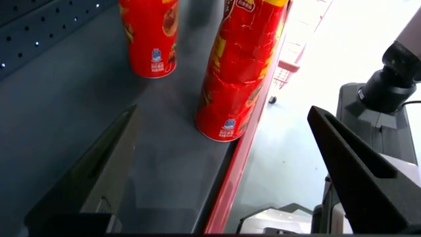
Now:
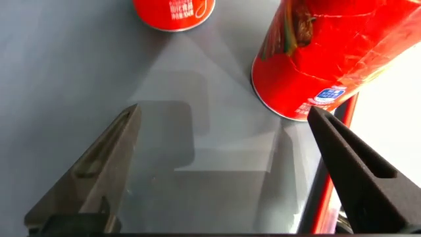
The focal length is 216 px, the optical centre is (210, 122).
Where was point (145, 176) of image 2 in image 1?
[135, 147]
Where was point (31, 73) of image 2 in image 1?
[68, 94]
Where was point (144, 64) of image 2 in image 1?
[136, 92]
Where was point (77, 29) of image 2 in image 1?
[96, 73]
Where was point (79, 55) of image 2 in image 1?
[97, 86]
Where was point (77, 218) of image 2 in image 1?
on the gripper
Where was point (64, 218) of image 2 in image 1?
on the gripper
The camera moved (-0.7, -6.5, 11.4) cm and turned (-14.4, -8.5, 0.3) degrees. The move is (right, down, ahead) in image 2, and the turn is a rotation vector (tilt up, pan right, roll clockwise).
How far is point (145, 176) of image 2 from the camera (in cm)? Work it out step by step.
Same point in image 1: (135, 147)
Lens distortion: small
Without the rotation = (135, 147) rotated by (14.4, 8.5, -0.3) degrees = (169, 93)
Shift in y = 93 - 176 = -83 px
Pixels from centre = 93 - 122 = -29 px
Depth = (focal length * move down - pixels from centre * move ahead) / shift = (216 * (-6.5) - (-29) * 11.4) / (-83) = (-1404 - (-330.6)) / (-83) = -1073.4 / (-83) = 12.9 cm
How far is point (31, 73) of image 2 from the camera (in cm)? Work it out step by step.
Same point in image 1: (68, 94)
Lens distortion: small
Without the rotation = (68, 94) rotated by (14.4, 8.5, -0.3) degrees = (103, 41)
Shift in x = 103 - 31 = 72 px
Pixels from centre = 103 - 210 = -107 px
Depth = (focal length * move right - pixels from centre * move ahead) / shift = (216 * (-0.7) - (-107) * 11.4) / 72 = (-151.2 - (-1219.8)) / 72 = 1068.6 / 72 = 14.8 cm
